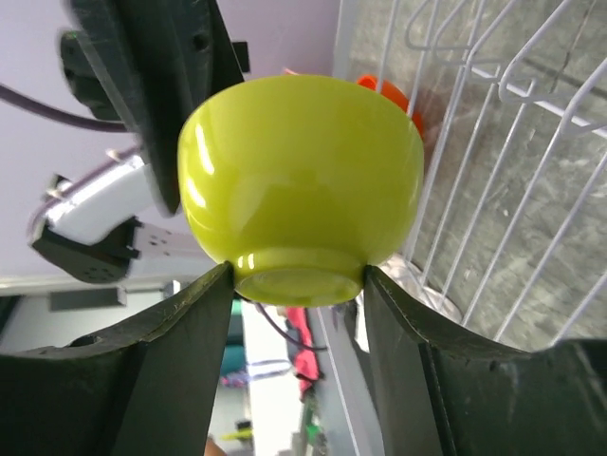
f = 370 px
[request] How wide do my fingers need to spread to hold the lime-green bowl, in cm? Number only.
[reply] 9.5
[request] camera to the lime-green bowl distance pls
Report lengths in cm. Number only.
[reply] 12.3
